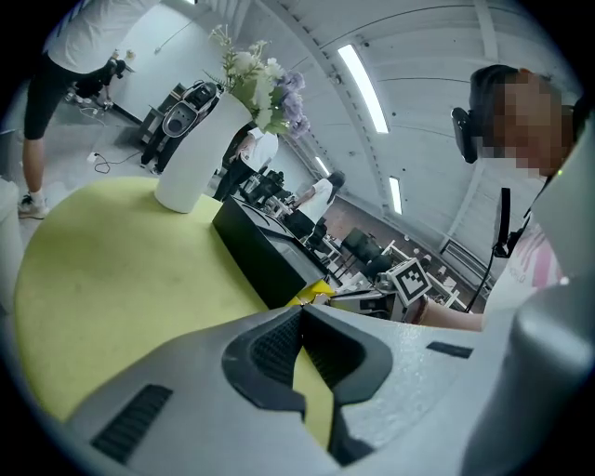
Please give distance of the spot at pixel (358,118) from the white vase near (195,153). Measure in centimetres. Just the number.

317.0

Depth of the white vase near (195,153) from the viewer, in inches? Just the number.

7.7

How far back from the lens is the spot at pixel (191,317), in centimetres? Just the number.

11.7

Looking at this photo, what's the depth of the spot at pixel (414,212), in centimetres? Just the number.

322.9

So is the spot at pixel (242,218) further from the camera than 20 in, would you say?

Nope

